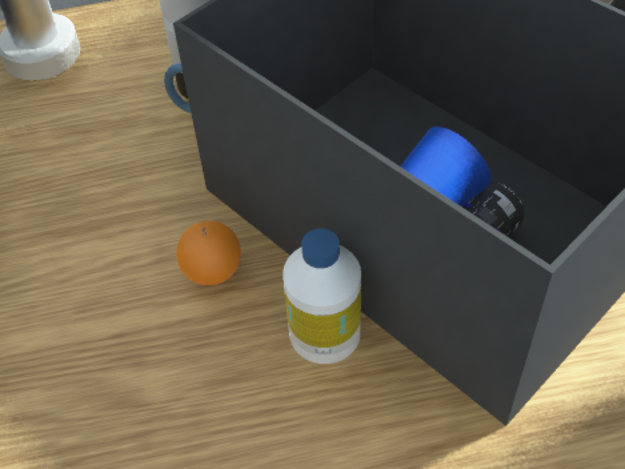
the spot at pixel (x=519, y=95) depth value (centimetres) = 85
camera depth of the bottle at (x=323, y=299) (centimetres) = 69
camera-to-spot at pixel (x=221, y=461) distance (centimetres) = 71
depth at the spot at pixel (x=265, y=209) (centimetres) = 81
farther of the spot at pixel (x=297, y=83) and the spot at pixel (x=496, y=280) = spot at pixel (x=297, y=83)
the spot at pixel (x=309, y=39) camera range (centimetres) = 87
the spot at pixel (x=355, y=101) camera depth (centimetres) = 96
